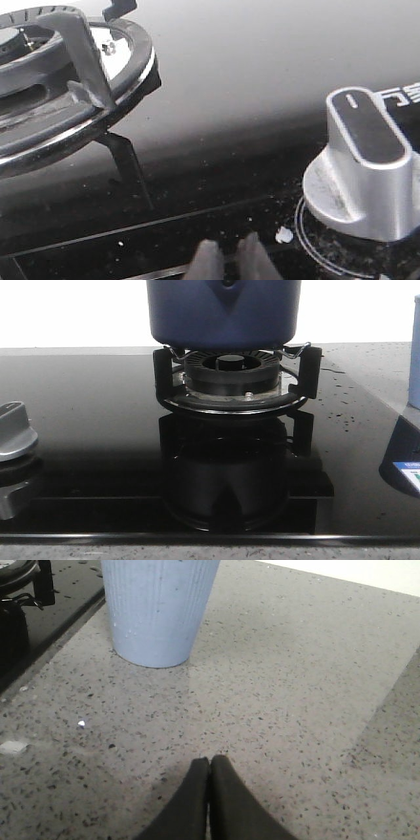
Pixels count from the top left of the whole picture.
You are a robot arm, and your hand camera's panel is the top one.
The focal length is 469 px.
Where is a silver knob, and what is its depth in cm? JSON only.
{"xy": [371, 171], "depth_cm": 13.1}
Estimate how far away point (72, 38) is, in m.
0.225
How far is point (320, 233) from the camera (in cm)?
15.9
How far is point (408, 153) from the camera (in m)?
0.131
